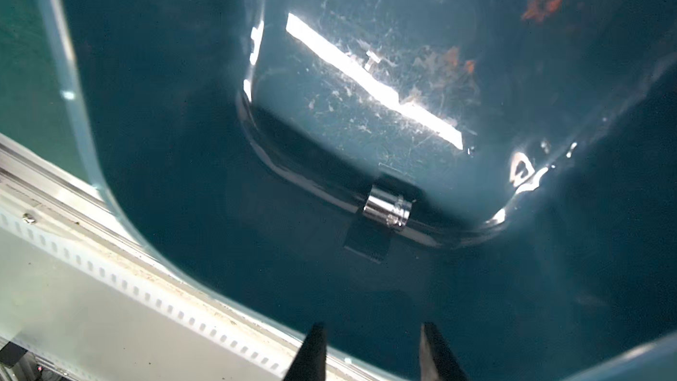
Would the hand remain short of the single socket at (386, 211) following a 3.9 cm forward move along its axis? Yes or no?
yes
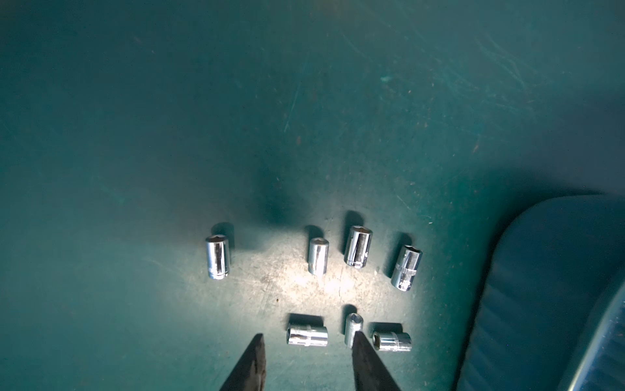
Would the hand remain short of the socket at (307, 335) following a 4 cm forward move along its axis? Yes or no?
no
